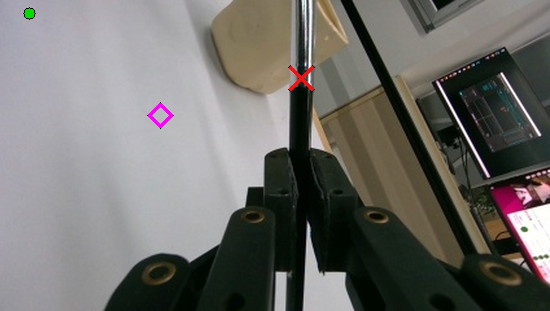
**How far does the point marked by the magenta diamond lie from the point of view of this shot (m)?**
0.190

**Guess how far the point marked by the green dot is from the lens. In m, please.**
0.147

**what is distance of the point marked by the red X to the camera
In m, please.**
0.082

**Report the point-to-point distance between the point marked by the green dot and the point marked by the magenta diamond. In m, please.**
0.082

